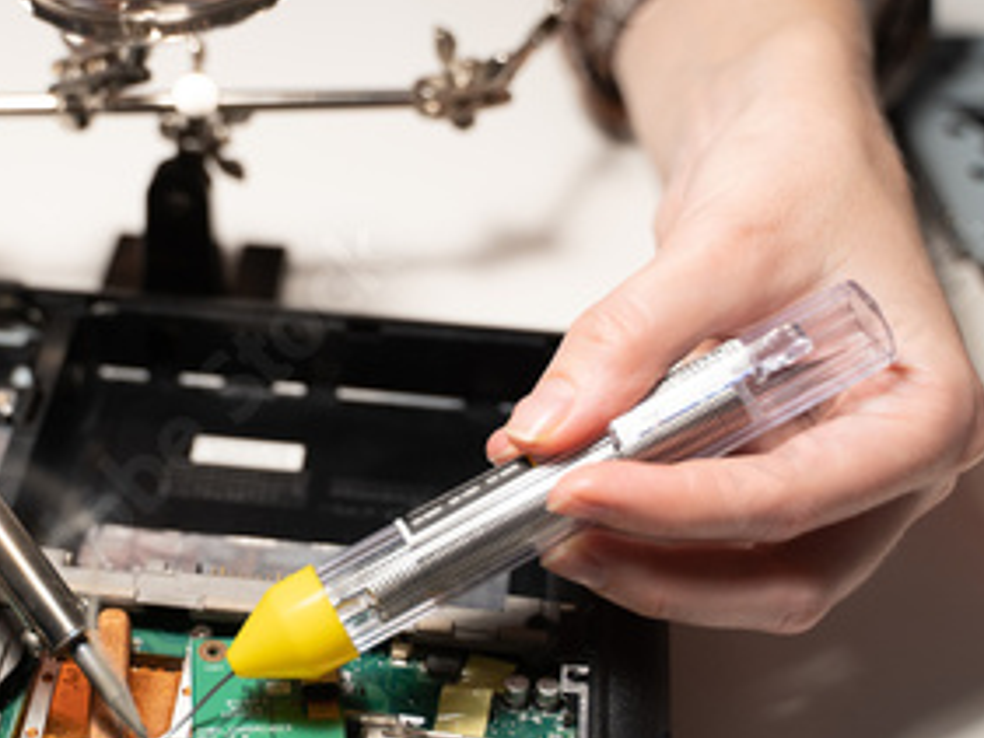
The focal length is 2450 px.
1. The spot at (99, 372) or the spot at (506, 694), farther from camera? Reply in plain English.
I think the spot at (99, 372).
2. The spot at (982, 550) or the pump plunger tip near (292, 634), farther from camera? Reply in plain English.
I think the spot at (982, 550).
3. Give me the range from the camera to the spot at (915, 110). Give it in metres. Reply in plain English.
0.680 meters, roughly.
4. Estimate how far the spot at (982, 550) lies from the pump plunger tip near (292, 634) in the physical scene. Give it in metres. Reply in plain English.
Around 0.188 meters, point to point.
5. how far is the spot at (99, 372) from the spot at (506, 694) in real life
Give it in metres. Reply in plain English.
About 0.140 meters, straight-line.
